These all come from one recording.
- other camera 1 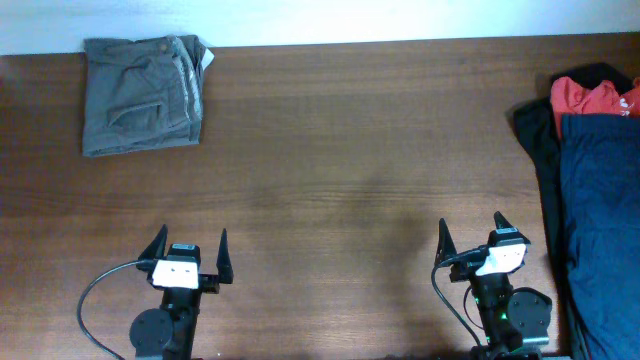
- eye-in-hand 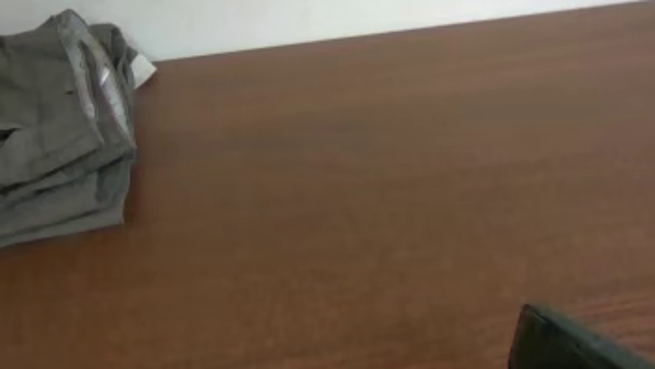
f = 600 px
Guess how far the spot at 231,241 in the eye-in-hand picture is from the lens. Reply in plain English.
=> Depth: 377 mm.
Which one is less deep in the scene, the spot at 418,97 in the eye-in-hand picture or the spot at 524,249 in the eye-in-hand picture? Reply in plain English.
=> The spot at 524,249 in the eye-in-hand picture.
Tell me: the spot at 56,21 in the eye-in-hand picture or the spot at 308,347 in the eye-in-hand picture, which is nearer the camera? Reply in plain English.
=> Pretty sure it's the spot at 308,347 in the eye-in-hand picture.
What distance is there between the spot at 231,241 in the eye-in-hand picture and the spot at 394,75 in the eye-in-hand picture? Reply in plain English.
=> 262 mm or so.
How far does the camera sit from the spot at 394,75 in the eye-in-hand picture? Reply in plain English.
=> Around 565 mm.
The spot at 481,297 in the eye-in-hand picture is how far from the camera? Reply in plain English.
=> That's 345 mm.
